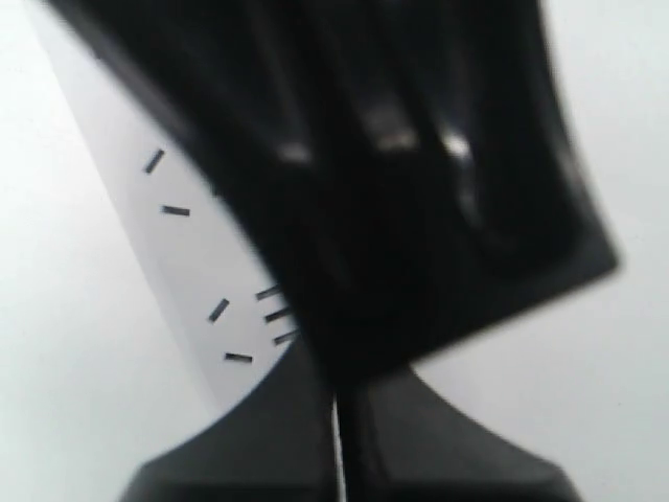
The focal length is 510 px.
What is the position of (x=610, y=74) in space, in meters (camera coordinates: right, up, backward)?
(0.078, 0.043, -0.146)

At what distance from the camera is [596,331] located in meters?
0.153

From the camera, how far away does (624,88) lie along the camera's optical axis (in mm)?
146

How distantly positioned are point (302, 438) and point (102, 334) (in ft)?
0.390

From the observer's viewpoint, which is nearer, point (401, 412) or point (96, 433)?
point (401, 412)

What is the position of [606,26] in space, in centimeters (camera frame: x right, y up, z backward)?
(7.6, 5.6, -14.5)

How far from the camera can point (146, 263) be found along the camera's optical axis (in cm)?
15.1

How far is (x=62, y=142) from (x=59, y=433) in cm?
9.2

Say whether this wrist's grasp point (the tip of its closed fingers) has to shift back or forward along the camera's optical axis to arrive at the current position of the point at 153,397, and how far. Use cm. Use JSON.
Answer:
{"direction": "forward", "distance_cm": 4.2}

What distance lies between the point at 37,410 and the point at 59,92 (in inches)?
3.92

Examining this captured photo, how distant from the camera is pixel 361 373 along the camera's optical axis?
8.7cm

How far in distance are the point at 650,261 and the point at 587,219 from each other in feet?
0.074

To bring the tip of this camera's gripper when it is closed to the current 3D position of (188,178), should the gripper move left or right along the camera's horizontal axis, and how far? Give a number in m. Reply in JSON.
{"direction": "left", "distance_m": 0.043}

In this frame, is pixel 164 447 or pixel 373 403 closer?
pixel 373 403

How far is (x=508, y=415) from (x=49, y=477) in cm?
14.6

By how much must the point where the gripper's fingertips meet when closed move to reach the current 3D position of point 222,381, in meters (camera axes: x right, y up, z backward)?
(-0.035, -0.015, -0.038)

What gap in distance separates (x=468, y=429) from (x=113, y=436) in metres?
0.135

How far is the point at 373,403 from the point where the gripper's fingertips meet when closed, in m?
0.045

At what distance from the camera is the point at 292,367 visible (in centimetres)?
8.8

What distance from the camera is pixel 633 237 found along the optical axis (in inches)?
5.92

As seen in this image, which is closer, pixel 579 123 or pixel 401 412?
pixel 401 412

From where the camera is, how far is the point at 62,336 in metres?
0.163

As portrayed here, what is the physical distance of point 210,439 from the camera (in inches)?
2.52

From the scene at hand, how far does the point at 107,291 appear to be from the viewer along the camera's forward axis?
0.161 m

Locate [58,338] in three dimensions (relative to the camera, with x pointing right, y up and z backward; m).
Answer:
(-0.086, -0.035, -0.163)
